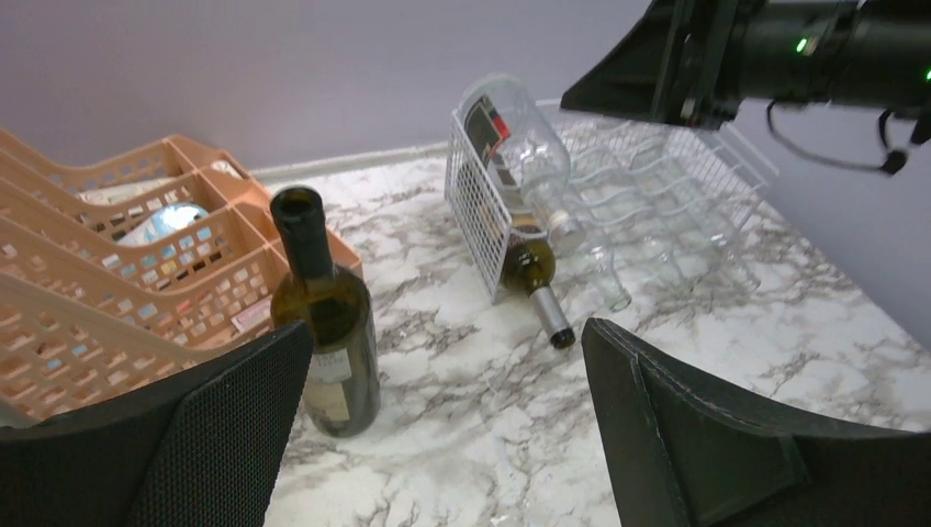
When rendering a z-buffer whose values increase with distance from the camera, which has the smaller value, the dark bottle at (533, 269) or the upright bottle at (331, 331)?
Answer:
the upright bottle
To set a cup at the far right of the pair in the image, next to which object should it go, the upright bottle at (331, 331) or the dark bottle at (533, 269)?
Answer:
the dark bottle
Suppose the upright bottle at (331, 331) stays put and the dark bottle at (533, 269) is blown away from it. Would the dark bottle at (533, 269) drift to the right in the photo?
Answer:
yes
